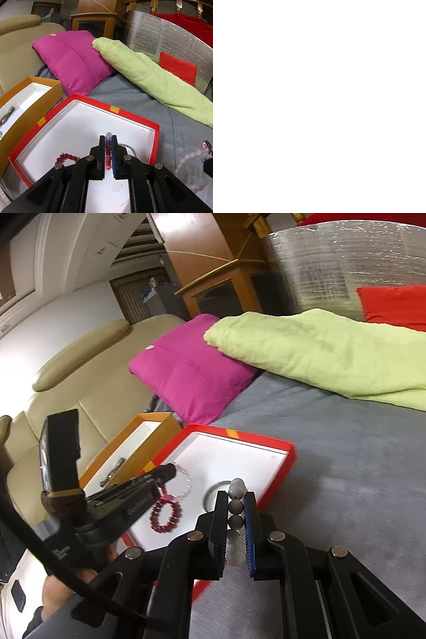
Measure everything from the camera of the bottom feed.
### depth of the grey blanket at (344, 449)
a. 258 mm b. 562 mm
a. 258 mm

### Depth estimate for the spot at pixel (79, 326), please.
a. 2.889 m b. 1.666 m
a. 2.889 m

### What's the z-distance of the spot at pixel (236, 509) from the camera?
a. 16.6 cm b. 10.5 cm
b. 10.5 cm

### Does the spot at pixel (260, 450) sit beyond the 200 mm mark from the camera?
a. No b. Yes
b. Yes

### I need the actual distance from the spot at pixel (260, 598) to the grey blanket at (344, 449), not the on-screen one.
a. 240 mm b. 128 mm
a. 240 mm

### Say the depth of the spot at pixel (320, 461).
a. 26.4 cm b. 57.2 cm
a. 26.4 cm

